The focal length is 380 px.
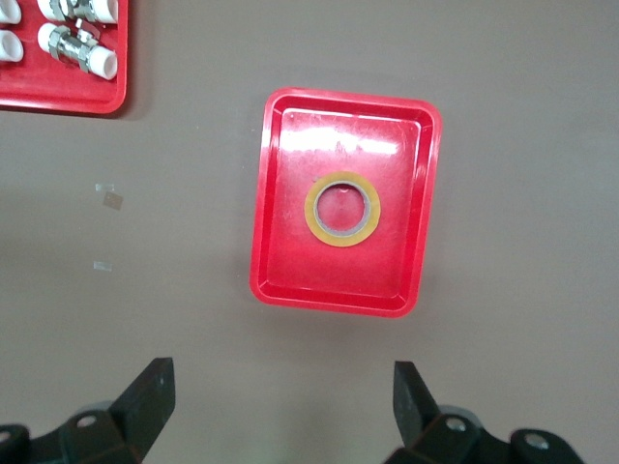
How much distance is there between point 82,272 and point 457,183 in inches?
24.96

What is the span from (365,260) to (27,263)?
0.568 metres

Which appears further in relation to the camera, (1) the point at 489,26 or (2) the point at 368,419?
(2) the point at 368,419

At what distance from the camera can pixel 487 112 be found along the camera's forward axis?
1.870 ft

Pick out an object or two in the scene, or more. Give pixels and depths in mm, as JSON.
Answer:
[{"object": "tape", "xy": [342, 239], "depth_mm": 563}, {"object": "tray", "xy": [291, 266], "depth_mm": 612}]

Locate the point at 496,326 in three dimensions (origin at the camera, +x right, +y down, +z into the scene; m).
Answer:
(0.304, 0.153, 0.612)

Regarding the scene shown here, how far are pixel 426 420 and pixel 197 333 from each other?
57.9 cm

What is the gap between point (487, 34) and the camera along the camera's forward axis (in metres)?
0.555

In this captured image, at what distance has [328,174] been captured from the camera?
1.946 feet

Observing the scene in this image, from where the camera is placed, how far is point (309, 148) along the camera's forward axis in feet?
1.927

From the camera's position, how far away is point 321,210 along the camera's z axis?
0.599 metres

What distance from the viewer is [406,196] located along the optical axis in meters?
0.592

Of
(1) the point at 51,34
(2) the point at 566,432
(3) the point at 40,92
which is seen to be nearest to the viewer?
(1) the point at 51,34

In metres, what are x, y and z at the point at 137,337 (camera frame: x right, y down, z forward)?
(-0.298, 0.179, 0.638)

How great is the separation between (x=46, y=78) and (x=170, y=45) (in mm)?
206

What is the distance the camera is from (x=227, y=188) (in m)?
0.601

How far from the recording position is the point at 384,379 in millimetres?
630

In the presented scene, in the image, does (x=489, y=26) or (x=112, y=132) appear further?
(x=112, y=132)
